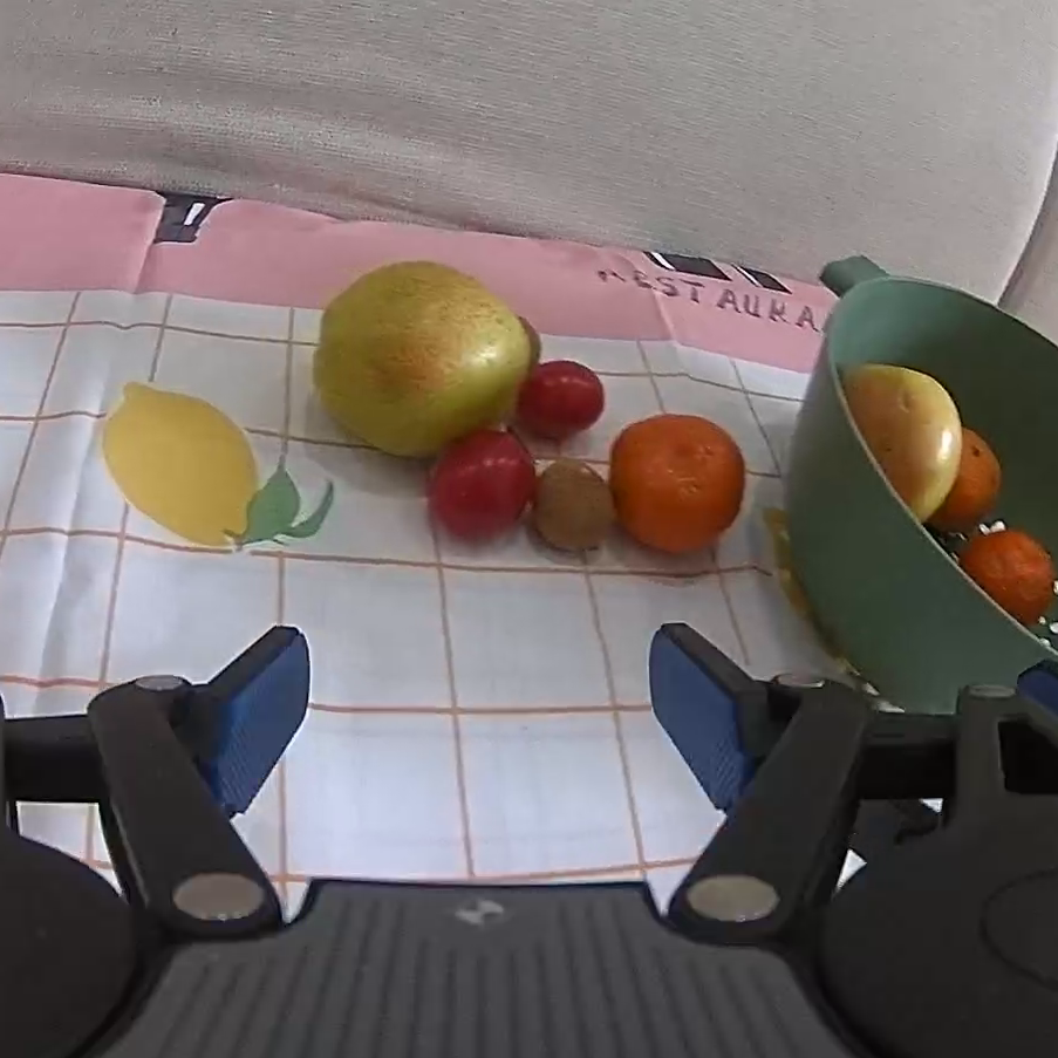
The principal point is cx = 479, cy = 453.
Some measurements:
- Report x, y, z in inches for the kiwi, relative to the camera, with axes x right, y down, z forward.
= (1.2, 0.9, 10.7)
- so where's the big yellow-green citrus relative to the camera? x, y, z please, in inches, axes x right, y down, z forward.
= (-0.7, -0.9, 10.2)
